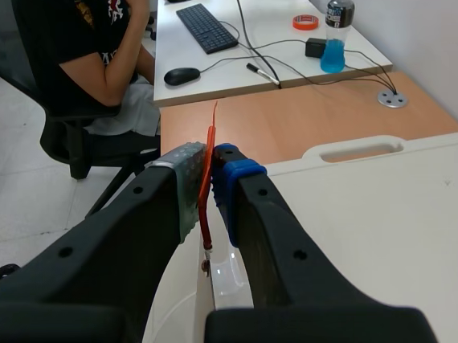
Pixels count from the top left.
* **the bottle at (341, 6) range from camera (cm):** 77.3
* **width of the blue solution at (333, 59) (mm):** 55
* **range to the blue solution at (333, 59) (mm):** 886
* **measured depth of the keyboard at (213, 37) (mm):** 1076
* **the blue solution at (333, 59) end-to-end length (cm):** 9.0
